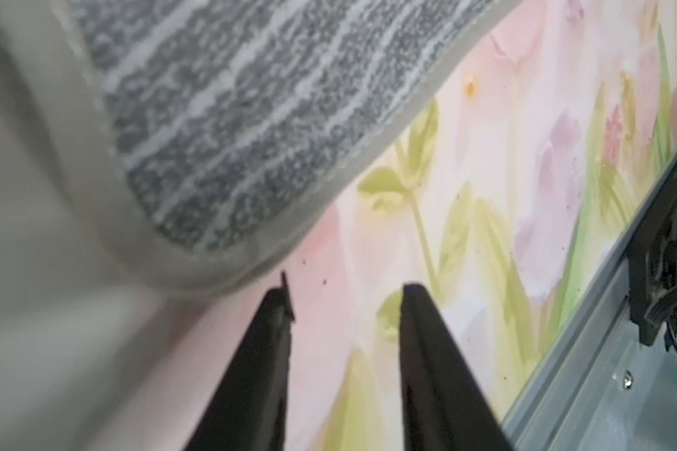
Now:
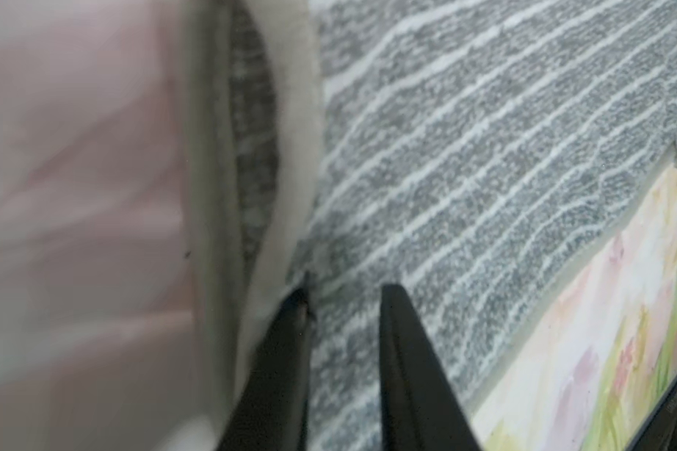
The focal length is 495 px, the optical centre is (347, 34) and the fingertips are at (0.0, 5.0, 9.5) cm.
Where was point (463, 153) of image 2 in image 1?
out of view
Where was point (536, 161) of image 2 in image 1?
out of view
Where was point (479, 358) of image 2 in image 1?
[388, 92]
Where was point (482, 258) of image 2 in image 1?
out of view
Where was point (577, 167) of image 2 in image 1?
out of view
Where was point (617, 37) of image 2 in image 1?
out of view
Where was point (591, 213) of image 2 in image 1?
out of view
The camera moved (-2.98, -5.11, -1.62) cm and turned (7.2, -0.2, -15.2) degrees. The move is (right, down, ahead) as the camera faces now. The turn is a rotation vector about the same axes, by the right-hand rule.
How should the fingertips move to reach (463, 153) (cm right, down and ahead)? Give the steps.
Same point in image 1: out of view, so can't triangulate
Depth ~ 11.8 cm
Right of the camera = (x - centre x) * depth / focal length = (463 - 347) * 11.8 / 495 = 2.8 cm
Down from the camera = (y - centre y) * depth / focal length = (153 - 34) * 11.8 / 495 = 2.8 cm
Offset = (right, down, depth) - fingertips = (2.8, 2.8, 11.8) - (0.0, 5.0, 9.5) = (2.8, -2.2, 2.3) cm
If I closed now, would that point be between the fingertips? no
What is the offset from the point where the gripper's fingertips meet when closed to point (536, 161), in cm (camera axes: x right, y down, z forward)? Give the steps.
Same point in image 1: out of view, so can't triangulate
Depth ~ 14.5 cm
Right of the camera ~ 5.5 cm
Down from the camera ~ 3.5 cm
Offset = (right, down, depth) - fingertips = (5.5, 3.5, 14.5) - (0.0, 5.0, 9.5) = (5.5, -1.5, 5.0) cm
If I closed now, would that point be between the fingertips? no
